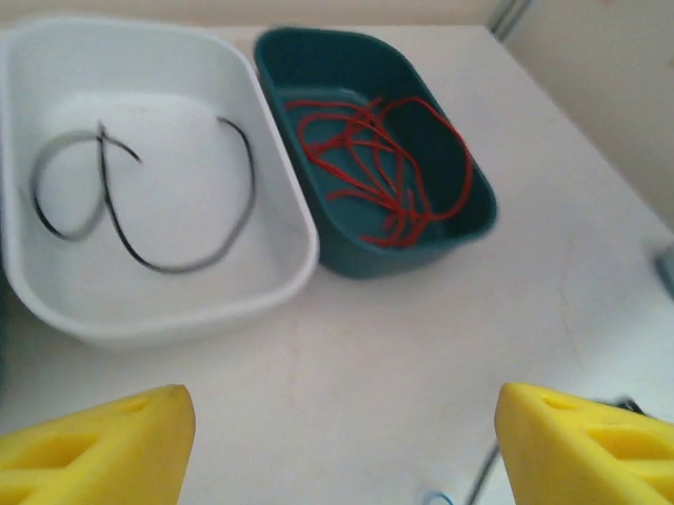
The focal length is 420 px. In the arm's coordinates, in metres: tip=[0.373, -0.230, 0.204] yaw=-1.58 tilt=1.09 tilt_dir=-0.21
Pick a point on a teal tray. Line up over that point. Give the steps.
Teal tray: pixel (421, 254)
Going straight down, the gripper lands at: (231, 484)
Gap right in the image ≈ 0.106 m
Gap up in the image ≈ 0.142 m
Image right, in the arm's axes = (cos(yaw), sin(yaw)) = (cos(-1.58), sin(-1.58)) = (-0.009, -1.000)
Image up, in the arm's axes = (-sin(yaw), cos(yaw)) = (1.000, -0.009)
Move = gap right × image right + gap up × image up = 0.106 × (-0.009, -1.000) + 0.142 × (1.000, -0.009) = (0.141, -0.107) m
Target = tip + move = (0.373, -0.230) + (0.141, -0.107) = (0.514, -0.337) m
Length of the move = √(0.141² + (-0.107)²) = 0.177 m
Lined up to begin with (within 0.02 m)? 0.177 ≥ 0.02, so no
